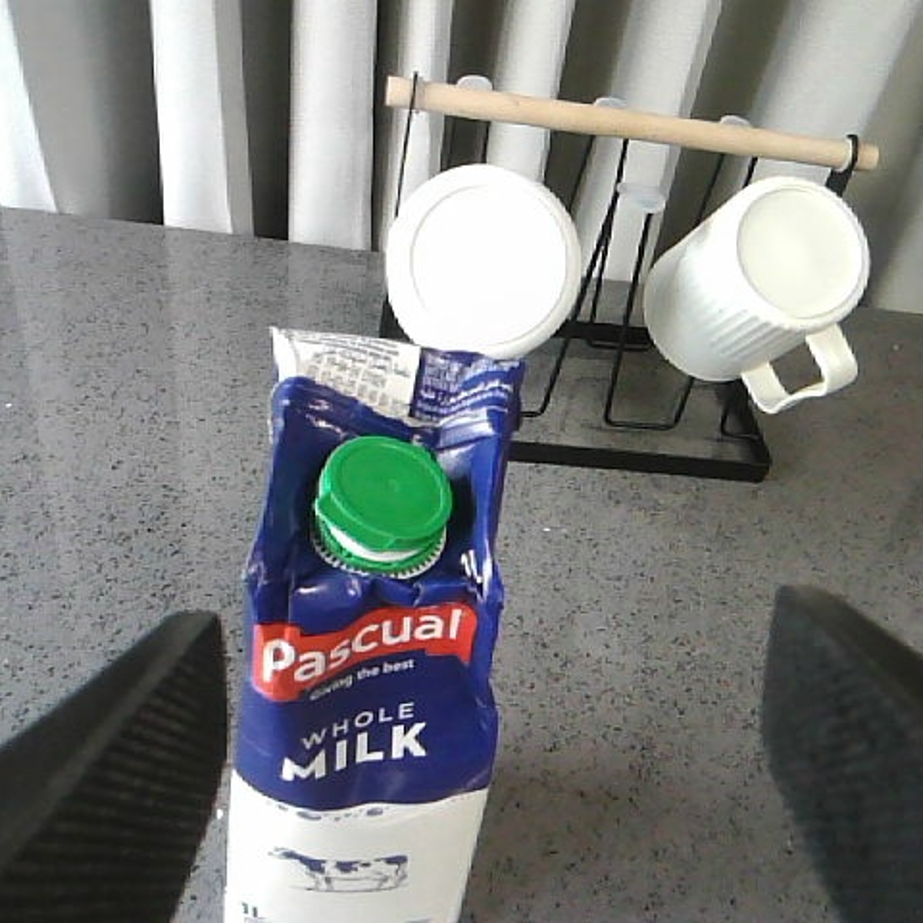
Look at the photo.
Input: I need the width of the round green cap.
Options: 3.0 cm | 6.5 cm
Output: 3.0 cm
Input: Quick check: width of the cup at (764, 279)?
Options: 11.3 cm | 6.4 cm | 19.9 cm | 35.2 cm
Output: 11.3 cm
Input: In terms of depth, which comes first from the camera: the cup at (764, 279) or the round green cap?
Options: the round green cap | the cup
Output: the round green cap
